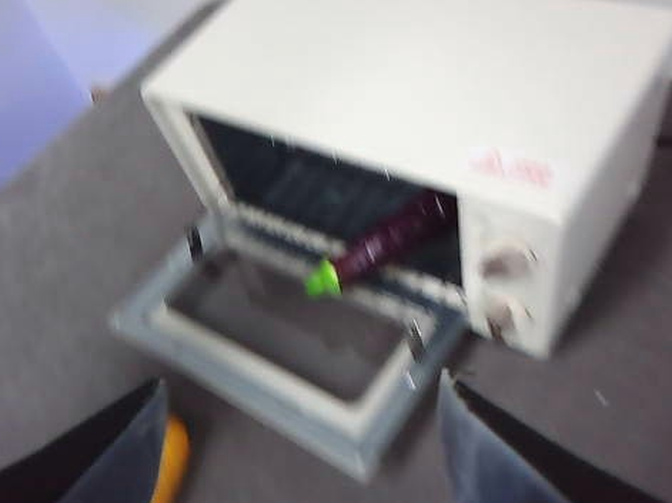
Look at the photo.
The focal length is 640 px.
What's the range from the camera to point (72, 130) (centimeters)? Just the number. 84.6
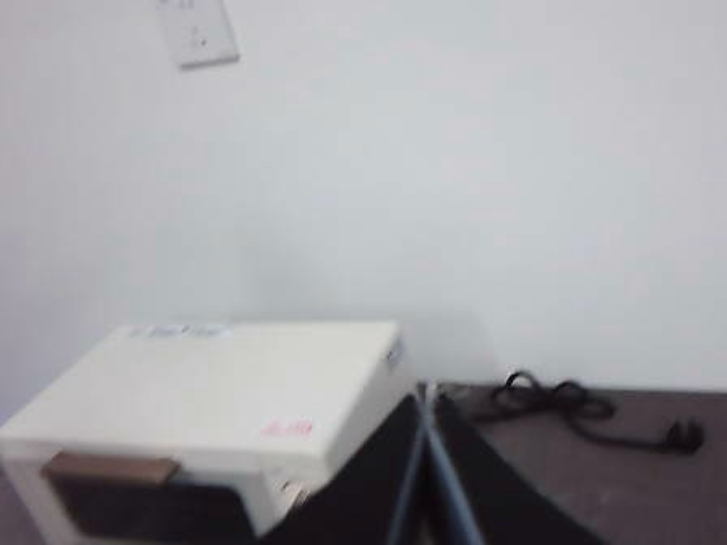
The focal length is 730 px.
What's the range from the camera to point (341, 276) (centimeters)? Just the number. 94.5
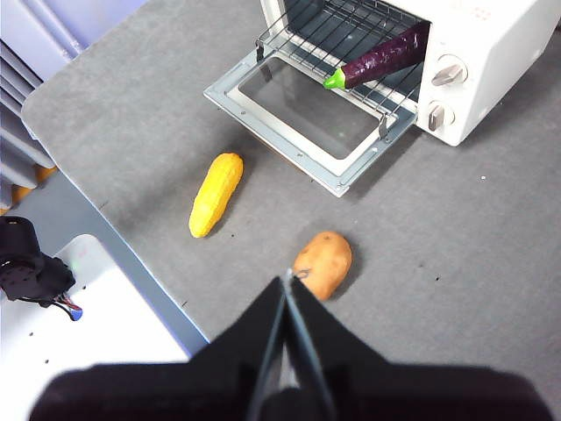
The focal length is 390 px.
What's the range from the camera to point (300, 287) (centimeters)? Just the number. 11.9
